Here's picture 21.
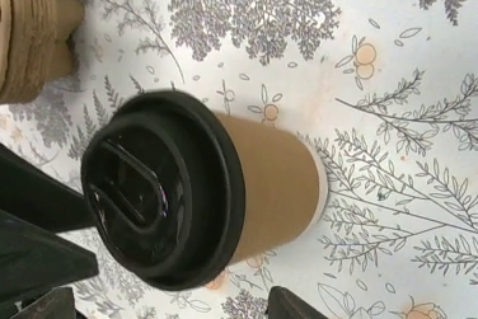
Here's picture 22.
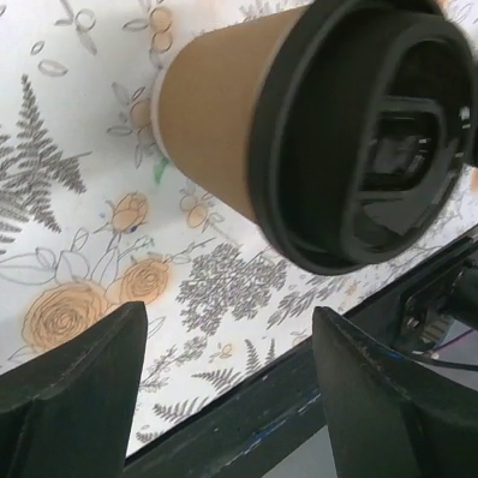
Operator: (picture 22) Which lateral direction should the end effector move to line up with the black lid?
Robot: right
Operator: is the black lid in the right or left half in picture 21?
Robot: left
